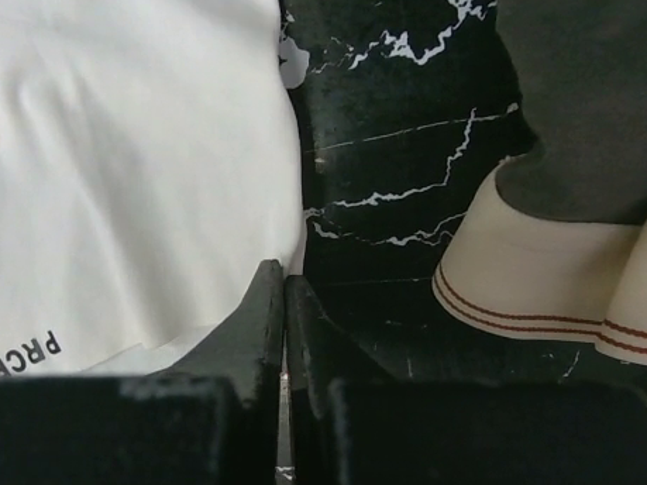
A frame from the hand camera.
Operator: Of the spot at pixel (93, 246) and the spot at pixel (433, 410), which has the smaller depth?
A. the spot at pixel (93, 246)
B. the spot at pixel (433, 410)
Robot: B
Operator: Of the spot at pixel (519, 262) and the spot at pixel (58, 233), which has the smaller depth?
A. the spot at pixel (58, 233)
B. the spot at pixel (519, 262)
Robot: B
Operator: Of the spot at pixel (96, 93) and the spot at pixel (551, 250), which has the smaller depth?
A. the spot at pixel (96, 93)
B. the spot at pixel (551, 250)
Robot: B
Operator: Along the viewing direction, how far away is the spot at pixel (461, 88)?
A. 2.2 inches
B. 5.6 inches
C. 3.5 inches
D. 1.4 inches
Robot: B
